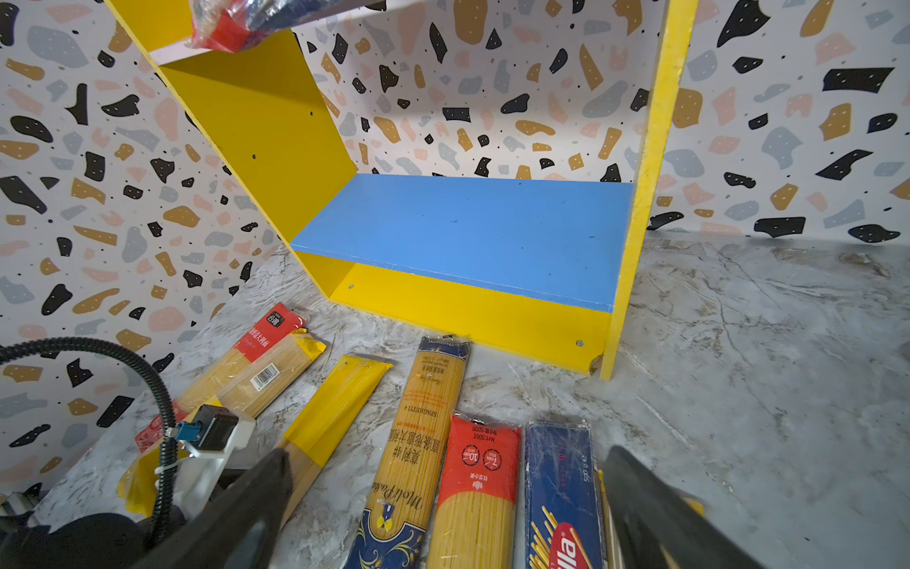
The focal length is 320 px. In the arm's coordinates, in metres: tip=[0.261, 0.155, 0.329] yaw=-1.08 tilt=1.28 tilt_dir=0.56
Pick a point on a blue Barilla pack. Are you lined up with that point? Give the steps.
Blue Barilla pack: at (564, 532)
Spot straight below the gripper: below the image
Gap right in the image ≈ 0.043 m
Gap up in the image ≈ 0.026 m
Image right, in the arm's axes = (cos(yaw), sin(yaw)) = (cos(-1.08), sin(-1.08)) = (0.471, -0.882)
Image up, in the arm's axes = (-sin(yaw), cos(yaw)) = (0.882, 0.471)
Move = gap right × image right + gap up × image up = 0.043 × (0.471, -0.882) + 0.026 × (0.882, 0.471) = (0.043, -0.026) m
Target = tip + move = (0.261, 0.155) + (0.043, -0.026) = (0.304, 0.129) m
Distance to move = √(0.043² + (-0.026)²) = 0.050 m
Lined up (within 0.02 m)? 0.050 ≥ 0.02, so no
